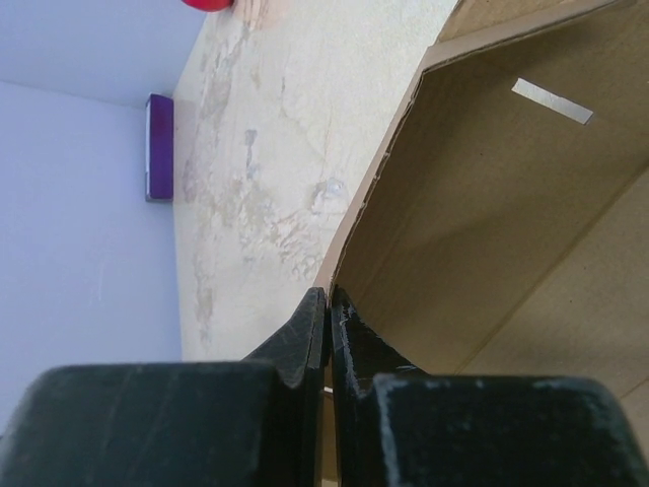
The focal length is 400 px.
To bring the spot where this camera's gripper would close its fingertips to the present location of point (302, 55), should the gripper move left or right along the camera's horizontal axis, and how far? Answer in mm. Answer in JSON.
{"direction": "left", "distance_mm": 24}

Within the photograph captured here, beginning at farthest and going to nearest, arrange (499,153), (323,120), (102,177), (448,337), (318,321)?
(102,177) > (323,120) > (448,337) > (499,153) > (318,321)

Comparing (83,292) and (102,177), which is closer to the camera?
(83,292)

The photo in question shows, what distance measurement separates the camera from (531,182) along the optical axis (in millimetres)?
157

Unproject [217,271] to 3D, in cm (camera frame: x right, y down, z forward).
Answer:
(-15.0, 2.8, 52.0)

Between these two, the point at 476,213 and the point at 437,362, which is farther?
the point at 437,362

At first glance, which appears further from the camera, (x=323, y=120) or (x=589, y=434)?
(x=323, y=120)

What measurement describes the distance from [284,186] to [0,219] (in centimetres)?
52.3

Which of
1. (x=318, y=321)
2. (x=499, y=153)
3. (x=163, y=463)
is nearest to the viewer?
(x=163, y=463)

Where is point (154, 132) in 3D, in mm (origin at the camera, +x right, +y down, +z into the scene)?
(-316, -209, 704)

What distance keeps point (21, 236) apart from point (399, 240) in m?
0.688

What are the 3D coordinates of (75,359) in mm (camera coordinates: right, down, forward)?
(-402, 172, 617)

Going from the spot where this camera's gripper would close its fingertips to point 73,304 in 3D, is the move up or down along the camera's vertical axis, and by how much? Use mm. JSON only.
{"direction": "down", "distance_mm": 71}

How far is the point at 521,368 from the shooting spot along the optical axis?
0.591ft

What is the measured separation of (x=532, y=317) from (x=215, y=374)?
173mm

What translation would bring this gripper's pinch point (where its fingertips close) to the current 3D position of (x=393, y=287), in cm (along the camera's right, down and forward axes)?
(2.7, -0.2, 1.6)

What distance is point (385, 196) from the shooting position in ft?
0.466

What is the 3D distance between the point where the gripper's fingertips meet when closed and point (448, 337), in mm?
72

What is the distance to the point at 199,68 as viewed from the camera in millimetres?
590

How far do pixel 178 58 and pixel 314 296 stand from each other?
656 millimetres

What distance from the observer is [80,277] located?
0.647 metres

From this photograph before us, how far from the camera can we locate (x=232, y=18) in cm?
47.8

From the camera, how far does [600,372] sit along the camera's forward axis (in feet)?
0.504

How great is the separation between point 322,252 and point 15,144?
62.2 cm

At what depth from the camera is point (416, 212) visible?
152mm

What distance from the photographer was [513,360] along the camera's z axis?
18.3 centimetres

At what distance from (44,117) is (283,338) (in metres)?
0.784
